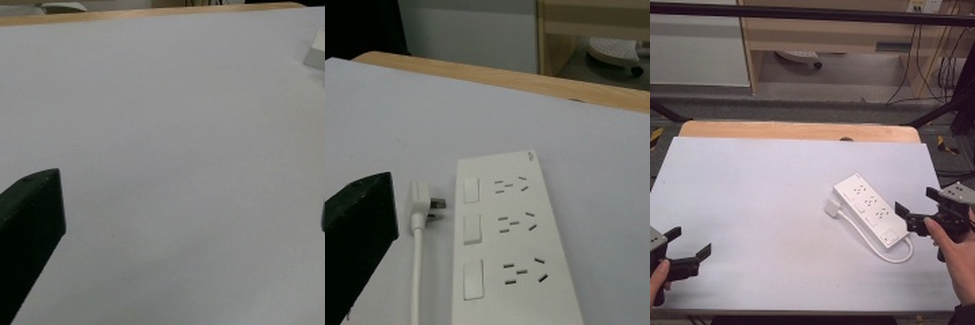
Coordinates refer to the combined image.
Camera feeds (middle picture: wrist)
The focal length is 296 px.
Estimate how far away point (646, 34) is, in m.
1.27
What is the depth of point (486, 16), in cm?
149.2
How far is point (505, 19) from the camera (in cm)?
146.7
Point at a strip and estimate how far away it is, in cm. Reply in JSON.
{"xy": [510, 237], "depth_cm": 23.5}
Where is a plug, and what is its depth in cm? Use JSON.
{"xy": [421, 196], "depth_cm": 26.6}
